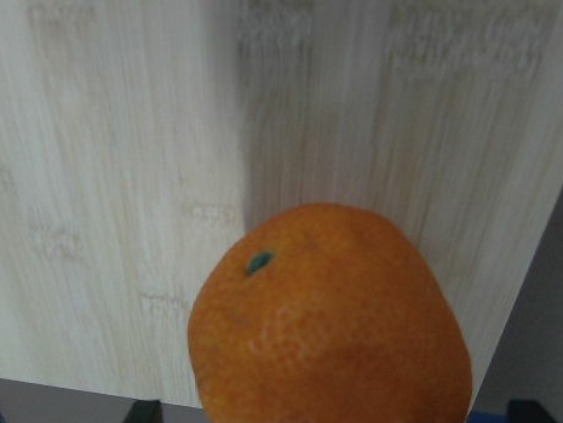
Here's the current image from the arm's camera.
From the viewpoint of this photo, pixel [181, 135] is 16.6 cm away.
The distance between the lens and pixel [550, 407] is 23.3 cm.
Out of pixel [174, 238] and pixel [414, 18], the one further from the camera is pixel [174, 238].
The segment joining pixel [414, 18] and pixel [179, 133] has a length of 7.2 cm.
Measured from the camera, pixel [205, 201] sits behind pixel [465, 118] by 2.9 cm.
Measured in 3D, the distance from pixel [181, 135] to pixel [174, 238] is 4.0 cm.
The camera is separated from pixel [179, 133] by 16.6 cm.
